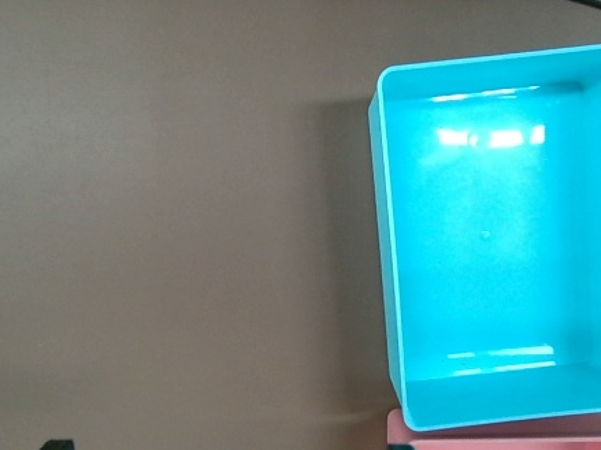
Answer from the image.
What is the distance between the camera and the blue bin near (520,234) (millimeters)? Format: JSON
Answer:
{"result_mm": 566}
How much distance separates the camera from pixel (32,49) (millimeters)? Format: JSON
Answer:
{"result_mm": 534}
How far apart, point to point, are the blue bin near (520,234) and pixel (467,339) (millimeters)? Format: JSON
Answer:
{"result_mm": 124}
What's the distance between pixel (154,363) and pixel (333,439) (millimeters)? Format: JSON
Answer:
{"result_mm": 210}
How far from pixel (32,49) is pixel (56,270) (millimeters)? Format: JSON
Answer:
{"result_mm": 226}
